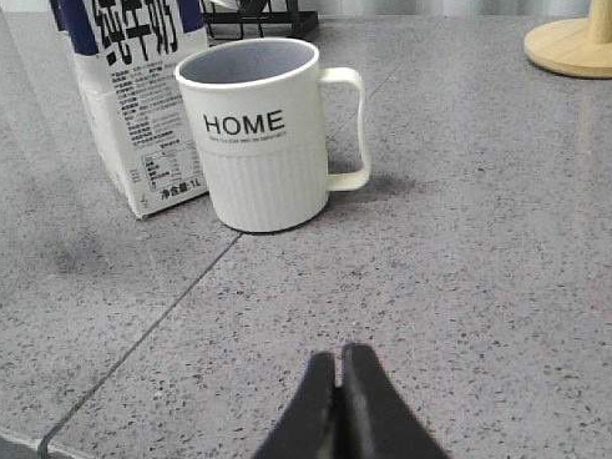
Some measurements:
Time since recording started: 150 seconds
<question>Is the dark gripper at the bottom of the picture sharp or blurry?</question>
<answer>Blurry</answer>
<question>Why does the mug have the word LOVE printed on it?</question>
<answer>The mug actually says HOME, not LOVE.</answer>
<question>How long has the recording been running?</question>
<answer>It has been running for 150 seconds.</answer>
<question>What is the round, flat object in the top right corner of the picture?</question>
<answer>A light wooden base</answer>
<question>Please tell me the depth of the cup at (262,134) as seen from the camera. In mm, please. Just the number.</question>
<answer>338</answer>
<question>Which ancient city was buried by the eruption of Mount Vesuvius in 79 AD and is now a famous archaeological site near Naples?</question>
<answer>Pompeii was buried by the eruption of Mount Vesuvius in 79 AD.</answer>
